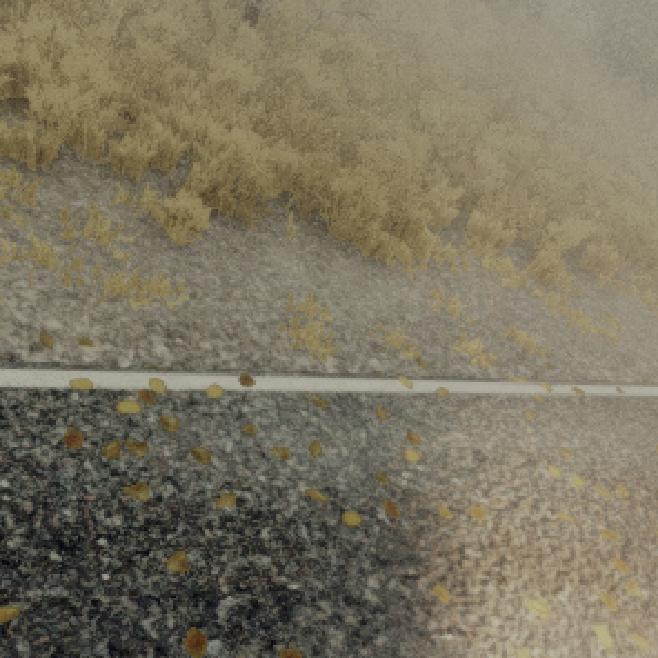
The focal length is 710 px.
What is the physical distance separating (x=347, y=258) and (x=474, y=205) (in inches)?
152

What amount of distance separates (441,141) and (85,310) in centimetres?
782

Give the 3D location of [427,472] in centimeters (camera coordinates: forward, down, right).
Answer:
(511, 106, 71)

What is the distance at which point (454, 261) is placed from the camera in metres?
8.58

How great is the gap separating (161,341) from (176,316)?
1.31ft

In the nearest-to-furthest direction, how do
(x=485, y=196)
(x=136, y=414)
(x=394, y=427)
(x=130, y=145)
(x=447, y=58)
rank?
(x=136, y=414)
(x=394, y=427)
(x=130, y=145)
(x=485, y=196)
(x=447, y=58)

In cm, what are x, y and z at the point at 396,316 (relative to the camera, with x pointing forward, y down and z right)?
(719, -7, 65)

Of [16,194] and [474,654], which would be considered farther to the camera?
[16,194]

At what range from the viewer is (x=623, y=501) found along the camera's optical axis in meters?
6.00

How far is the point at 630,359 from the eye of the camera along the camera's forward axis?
9.08m

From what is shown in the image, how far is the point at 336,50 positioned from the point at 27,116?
22.9 feet

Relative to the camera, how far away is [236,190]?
25.3 feet

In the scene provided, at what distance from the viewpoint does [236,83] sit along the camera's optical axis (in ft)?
30.4

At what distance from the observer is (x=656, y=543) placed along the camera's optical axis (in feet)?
18.7

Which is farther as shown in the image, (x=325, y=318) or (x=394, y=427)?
(x=325, y=318)

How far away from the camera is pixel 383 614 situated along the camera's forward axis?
12.6 ft

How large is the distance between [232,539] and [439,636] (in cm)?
132

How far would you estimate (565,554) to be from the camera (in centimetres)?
504

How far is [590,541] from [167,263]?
159 inches

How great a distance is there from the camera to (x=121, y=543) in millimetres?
3466

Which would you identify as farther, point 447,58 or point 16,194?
point 447,58

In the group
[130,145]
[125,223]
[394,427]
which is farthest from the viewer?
[130,145]

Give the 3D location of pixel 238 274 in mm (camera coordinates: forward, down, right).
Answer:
(6452, -435, -810)
